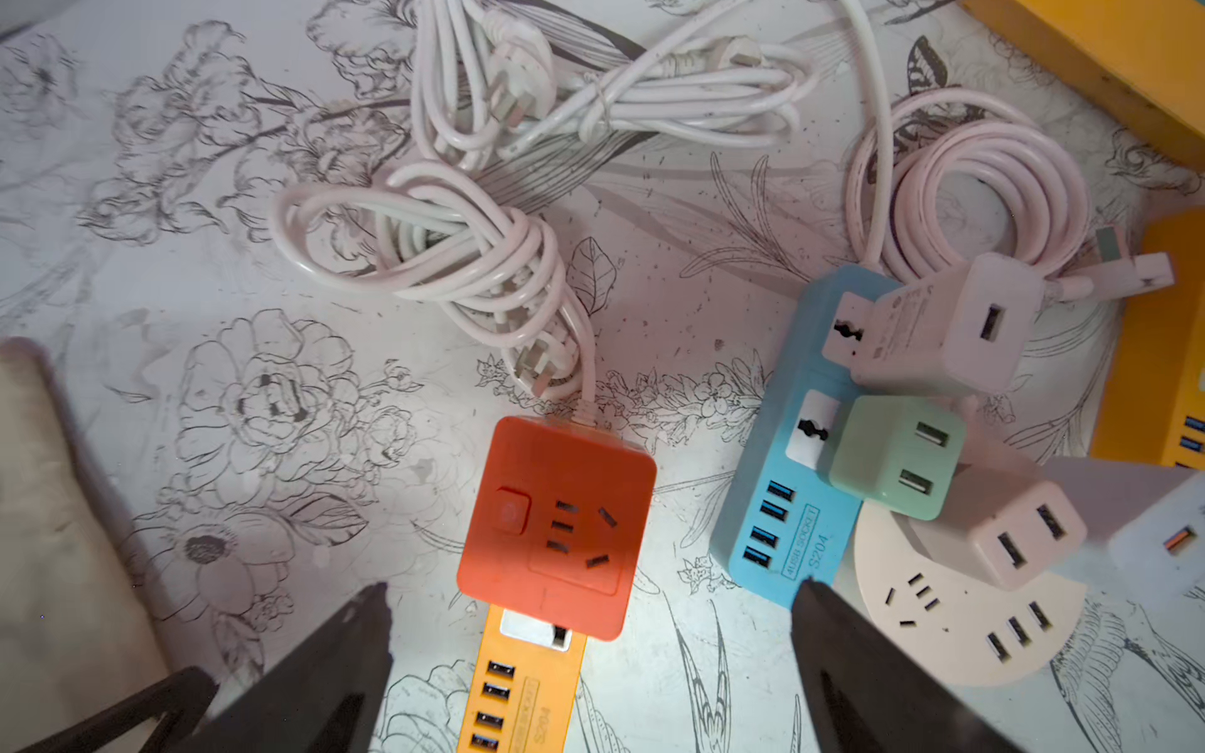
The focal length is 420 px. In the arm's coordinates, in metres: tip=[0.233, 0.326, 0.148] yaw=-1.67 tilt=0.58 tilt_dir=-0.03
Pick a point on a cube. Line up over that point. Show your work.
Cube: pixel (560, 522)
Going straight down, the gripper lands at: (599, 544)
Offset right in the image ≈ -0.014 m
Offset up in the image ≈ 0.007 m
Image right, in the arm's axes = (cos(yaw), sin(yaw)) = (cos(-1.67), sin(-1.67)) = (-0.099, -0.995)
Image up, in the arm's axes = (-sin(yaw), cos(yaw)) = (0.995, -0.099)
Move = offset right × image right + offset up × image up = -0.014 × (-0.099, -0.995) + 0.007 × (0.995, -0.099) = (0.008, 0.013) m
Target = tip + move = (0.233, 0.326) + (0.008, 0.013) = (0.241, 0.339) m
Length of the move = √(0.008² + 0.013²) = 0.015 m
Lined up already (within 0.02 m)? 0.015 < 0.02, so yes
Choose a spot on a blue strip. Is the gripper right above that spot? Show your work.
Blue strip: pixel (776, 497)
Going straight down, the gripper lands at: (599, 544)
Offset right in the image ≈ 0.084 m
Offset up in the image ≈ 0.006 m
Image right, in the arm's axes = (cos(yaw), sin(yaw)) = (cos(-1.67), sin(-1.67)) = (-0.099, -0.995)
Image up, in the arm's axes = (-sin(yaw), cos(yaw)) = (0.995, -0.099)
Move = offset right × image right + offset up × image up = 0.084 × (-0.099, -0.995) + 0.006 × (0.995, -0.099) = (-0.002, -0.084) m
Target = tip + move = (0.233, 0.326) + (-0.002, -0.084) = (0.231, 0.242) m
Length of the move = √((-0.002)² + (-0.084)²) = 0.084 m
Lined up (within 0.02 m)? 0.084 ≥ 0.02, so no
